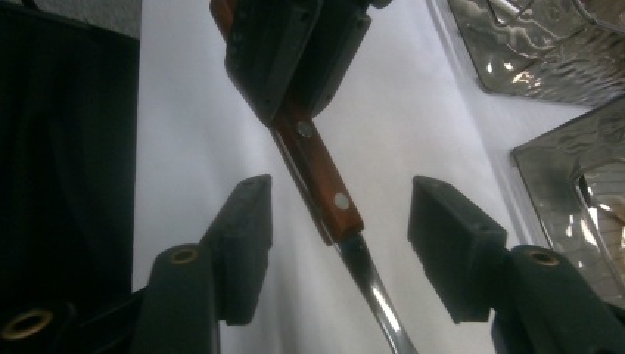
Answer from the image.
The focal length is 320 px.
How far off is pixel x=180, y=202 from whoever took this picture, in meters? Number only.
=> 0.131
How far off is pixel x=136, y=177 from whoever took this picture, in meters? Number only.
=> 0.128
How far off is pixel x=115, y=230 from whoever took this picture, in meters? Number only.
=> 0.136
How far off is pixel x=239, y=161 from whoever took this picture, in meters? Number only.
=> 0.148
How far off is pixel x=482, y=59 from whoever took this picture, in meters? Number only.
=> 0.251
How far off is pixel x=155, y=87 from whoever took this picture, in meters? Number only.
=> 0.144
